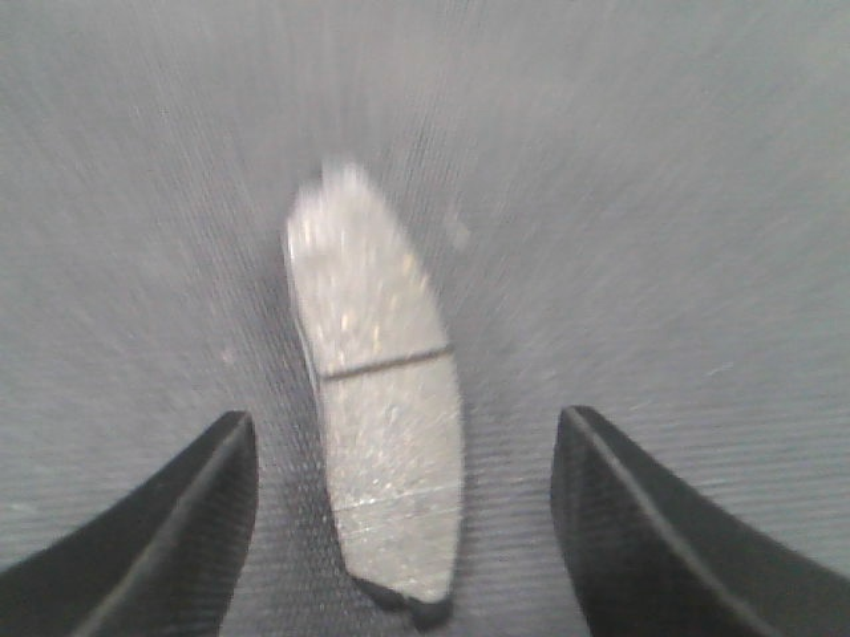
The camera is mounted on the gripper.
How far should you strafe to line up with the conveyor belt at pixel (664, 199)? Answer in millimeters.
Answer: Right 76 mm
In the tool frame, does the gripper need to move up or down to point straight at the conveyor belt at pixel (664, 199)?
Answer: Up
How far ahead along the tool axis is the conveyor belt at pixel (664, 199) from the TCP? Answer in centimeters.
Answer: 8.6 cm
